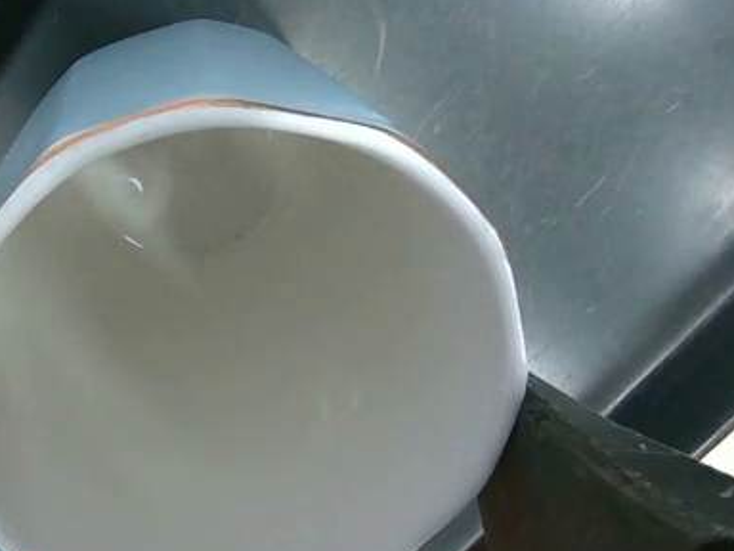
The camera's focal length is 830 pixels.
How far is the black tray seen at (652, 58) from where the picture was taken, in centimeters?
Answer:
23.2 centimeters.
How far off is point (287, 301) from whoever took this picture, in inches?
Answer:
6.7 inches or so.
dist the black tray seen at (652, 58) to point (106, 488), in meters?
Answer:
They're about 0.182 meters apart.
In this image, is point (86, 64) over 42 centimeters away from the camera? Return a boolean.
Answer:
false
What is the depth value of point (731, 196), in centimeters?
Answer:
Estimated at 25.8 centimeters.
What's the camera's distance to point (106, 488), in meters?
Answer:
Roughly 0.123 meters from the viewpoint.
